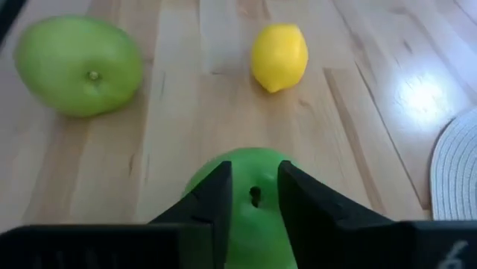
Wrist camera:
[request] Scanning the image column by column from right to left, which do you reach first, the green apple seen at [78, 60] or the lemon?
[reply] The lemon.
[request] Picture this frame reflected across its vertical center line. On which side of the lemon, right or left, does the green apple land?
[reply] Right.
